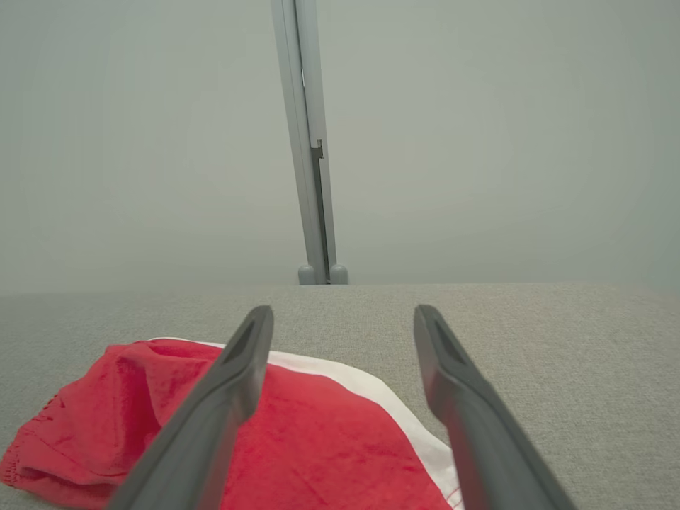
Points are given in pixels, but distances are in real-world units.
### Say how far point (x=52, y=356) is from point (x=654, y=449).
Around 52.1 centimetres, point to point.

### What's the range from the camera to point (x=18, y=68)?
The depth is 66.7 centimetres.

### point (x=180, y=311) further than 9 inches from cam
yes

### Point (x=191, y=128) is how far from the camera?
Roughly 69.0 centimetres.

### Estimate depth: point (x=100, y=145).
About 71.9 centimetres from the camera.

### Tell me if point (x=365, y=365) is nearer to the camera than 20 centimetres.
no

